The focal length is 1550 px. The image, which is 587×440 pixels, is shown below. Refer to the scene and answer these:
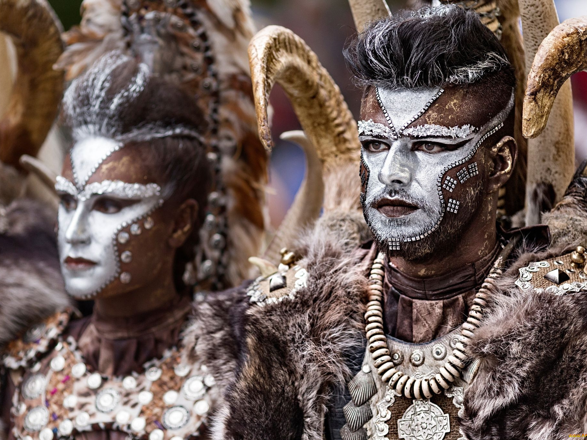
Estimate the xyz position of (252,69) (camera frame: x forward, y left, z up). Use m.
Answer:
(4.60, 0.12, 0.45)

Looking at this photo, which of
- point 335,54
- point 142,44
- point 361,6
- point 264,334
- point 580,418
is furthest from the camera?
point 335,54

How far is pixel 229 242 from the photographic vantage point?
22.4 feet

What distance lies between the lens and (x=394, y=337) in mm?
4462

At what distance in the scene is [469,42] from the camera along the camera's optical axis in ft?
14.1

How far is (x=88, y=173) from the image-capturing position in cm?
559

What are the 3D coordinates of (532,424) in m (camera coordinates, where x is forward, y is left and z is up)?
(3.81, -0.59, -0.50)

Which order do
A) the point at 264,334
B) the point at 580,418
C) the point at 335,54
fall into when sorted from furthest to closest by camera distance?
the point at 335,54 → the point at 264,334 → the point at 580,418

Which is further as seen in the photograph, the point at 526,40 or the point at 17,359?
the point at 17,359

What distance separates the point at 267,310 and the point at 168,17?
7.45ft

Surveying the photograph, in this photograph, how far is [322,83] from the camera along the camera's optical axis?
217 inches

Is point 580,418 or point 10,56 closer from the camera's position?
point 580,418

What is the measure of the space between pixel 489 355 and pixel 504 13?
1629mm

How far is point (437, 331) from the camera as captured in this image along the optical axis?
435 centimetres

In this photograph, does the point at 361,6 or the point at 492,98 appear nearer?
the point at 492,98

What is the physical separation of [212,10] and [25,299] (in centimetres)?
148

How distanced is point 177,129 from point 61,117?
58 cm

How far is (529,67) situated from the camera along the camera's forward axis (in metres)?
4.97

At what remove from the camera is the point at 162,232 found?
5752 millimetres

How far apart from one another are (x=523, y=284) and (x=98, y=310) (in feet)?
7.38

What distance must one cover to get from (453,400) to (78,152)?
84.7 inches

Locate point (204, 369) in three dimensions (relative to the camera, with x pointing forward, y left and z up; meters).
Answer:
(5.56, 0.32, -0.54)

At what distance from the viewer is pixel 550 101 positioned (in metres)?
4.07
